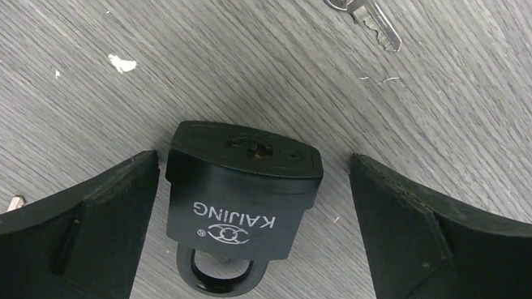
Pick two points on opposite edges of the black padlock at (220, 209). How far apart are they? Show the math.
Real span ≈ 4.8 cm
Opposite edges: (169, 198), (298, 226)
Apparent span = √((298 − 169)² + (226 − 198)²) = 132 px
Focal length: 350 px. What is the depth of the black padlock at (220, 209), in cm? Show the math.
Depth = focal length × real span / apparent span = 350 × 4.8 / 132 = 12.7 cm
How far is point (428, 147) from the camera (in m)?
0.149
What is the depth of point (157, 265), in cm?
18.0
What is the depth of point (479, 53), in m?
0.131
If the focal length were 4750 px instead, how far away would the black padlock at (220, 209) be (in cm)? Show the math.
Depth = focal length × real span / apparent span = 4750 × 4.8 / 132 = 172.7 cm
